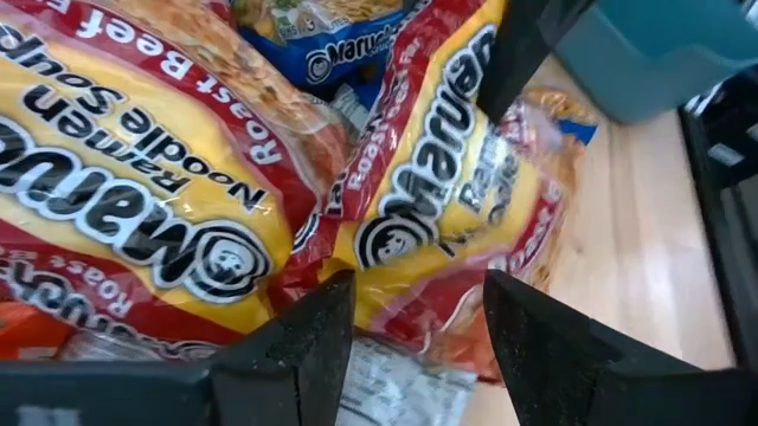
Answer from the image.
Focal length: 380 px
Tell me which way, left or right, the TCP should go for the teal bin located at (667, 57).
Right
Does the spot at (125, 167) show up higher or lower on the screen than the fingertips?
Higher
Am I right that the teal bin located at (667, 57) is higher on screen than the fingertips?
Yes
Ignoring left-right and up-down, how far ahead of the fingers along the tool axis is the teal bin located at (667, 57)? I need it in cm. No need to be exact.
20 cm
